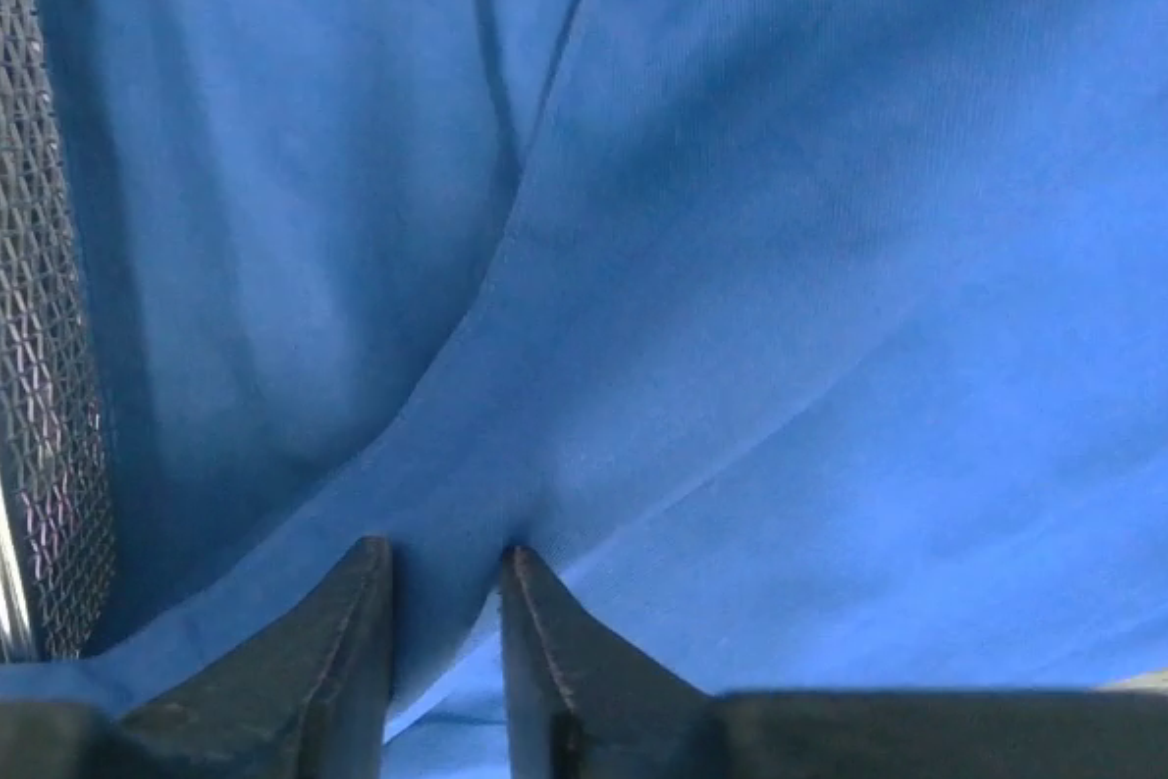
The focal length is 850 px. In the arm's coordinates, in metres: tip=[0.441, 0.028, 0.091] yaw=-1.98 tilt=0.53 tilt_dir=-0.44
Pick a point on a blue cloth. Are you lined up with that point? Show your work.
Blue cloth: at (756, 289)
Spot straight below the gripper: (443, 539)
Offset right in the image ~ 0.061 m
Offset up in the image ~ 0.044 m
Image right, in the arm's axes = (cos(yaw), sin(yaw)) = (cos(-1.98), sin(-1.98)) = (-0.398, -0.917)
Image up, in the arm's axes = (-sin(yaw), cos(yaw)) = (0.917, -0.398)
Move = offset right * image right + offset up * image up = 0.061 * (-0.398, -0.917) + 0.044 * (0.917, -0.398) = (0.016, -0.073) m
New position = tip + move = (0.441, 0.028) + (0.016, -0.073) = (0.457, -0.045) m
Distance to move = sqrt(0.016**2 + (-0.073)**2) = 0.075 m
Lined up (within 0.02 m)? 0.075 >= 0.02, so no
